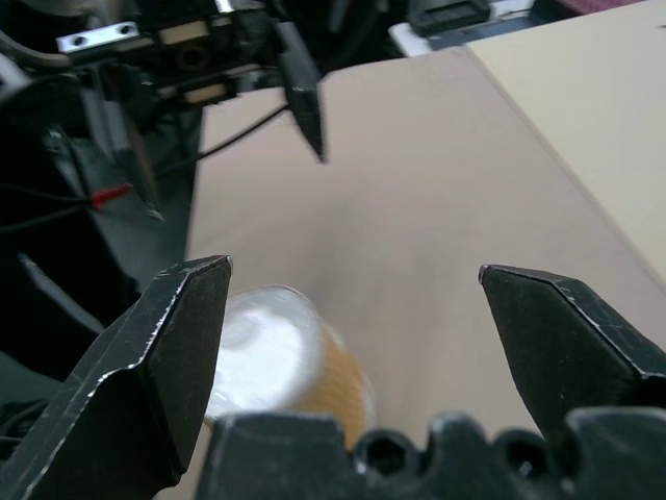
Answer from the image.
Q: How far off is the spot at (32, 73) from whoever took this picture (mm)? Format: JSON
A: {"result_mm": 240}
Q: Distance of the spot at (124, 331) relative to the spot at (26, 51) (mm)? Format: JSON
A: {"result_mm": 243}
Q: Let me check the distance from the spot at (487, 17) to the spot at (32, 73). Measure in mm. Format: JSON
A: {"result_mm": 1001}
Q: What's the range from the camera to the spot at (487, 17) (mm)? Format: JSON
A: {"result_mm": 953}
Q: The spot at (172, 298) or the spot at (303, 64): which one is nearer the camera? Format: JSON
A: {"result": "spot at (172, 298)"}
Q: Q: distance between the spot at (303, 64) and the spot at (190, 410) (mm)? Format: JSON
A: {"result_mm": 168}
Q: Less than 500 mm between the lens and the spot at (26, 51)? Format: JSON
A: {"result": true}
